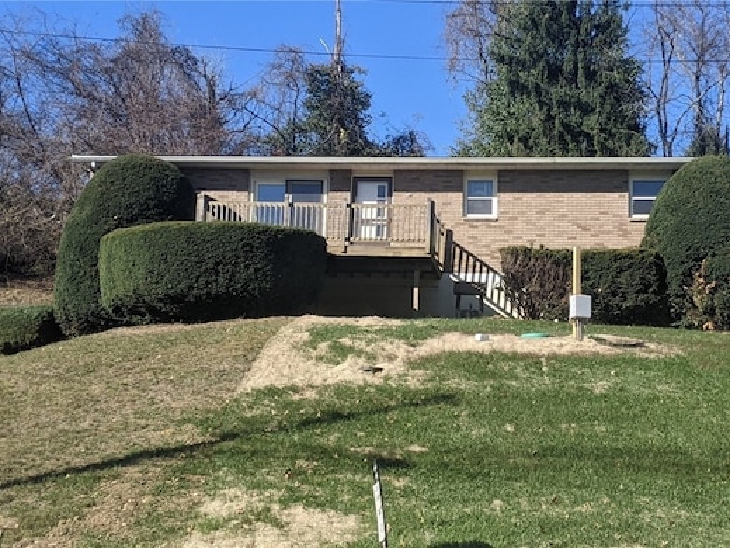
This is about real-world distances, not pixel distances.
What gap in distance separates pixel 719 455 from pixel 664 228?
859cm

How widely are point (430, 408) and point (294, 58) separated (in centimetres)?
2973

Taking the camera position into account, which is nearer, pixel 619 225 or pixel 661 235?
pixel 661 235

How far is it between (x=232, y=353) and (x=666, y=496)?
20.3 ft

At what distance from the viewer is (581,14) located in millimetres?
30294

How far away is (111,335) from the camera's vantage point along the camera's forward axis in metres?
12.9

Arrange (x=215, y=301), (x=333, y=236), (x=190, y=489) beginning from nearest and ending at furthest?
(x=190, y=489), (x=215, y=301), (x=333, y=236)

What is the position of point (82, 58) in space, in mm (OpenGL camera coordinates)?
(-11204, 8540, -30104)

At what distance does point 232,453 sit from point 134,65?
27.1 m

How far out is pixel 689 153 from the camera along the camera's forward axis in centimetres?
3106

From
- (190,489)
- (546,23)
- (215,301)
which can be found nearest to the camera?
(190,489)

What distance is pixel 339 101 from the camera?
3422 cm

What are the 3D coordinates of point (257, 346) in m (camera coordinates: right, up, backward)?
(-1.54, -1.04, -10.83)

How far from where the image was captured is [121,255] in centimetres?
1342

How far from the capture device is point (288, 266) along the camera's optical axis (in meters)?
13.4

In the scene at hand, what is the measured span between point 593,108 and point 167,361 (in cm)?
2294

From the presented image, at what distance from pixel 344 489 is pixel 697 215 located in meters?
10.8

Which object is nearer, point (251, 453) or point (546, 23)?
point (251, 453)

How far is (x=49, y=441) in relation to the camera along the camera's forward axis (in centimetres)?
773

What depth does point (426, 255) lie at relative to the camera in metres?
16.1

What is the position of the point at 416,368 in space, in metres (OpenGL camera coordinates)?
(0.67, -1.24, -9.84)

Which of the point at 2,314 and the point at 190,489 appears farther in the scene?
the point at 2,314

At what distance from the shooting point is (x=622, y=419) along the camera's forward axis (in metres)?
8.20
